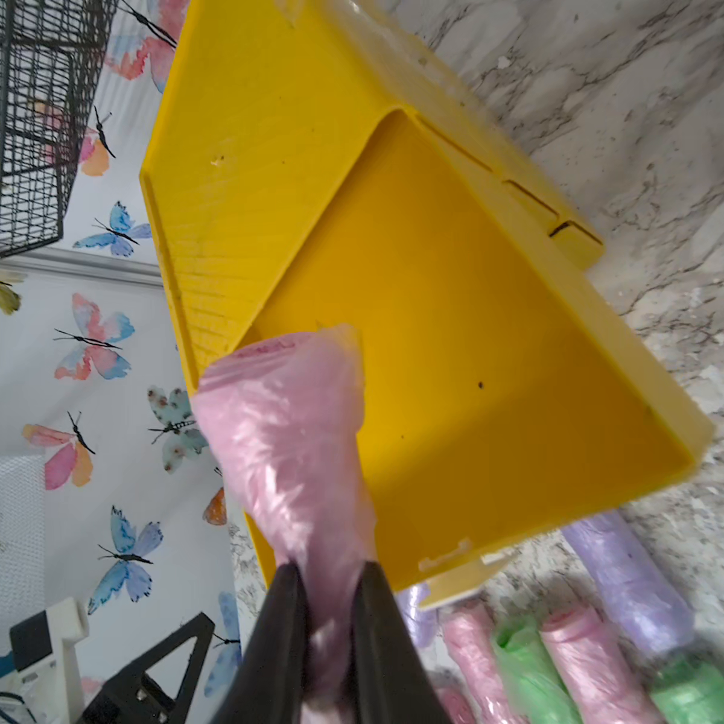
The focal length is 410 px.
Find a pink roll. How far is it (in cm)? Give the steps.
Pixel: (610, 697)
Edge pixels: (569, 692), (624, 660)
Apparent size = √((624 − 569)² + (692 − 660)²) = 64 px
True size ≈ 3.8 cm
Depth = focal length × true size / apparent size = 410 × 3.8 / 64 = 24.3 cm
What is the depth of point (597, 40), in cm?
28.2
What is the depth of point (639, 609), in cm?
23.0
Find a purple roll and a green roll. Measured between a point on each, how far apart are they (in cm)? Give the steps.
Purple roll: at (647, 607), depth ≈ 22.8 cm
Green roll: at (534, 685), depth ≈ 26.8 cm
Offset in the image plane ≈ 8.2 cm
Depth offset = 26.8 − 22.8 = 4.0 cm
Straight-line distance = √(offset in the image plane² + depth offset²) = √(8.2² + 4.0²) = 9.1 cm
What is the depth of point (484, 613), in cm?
32.4
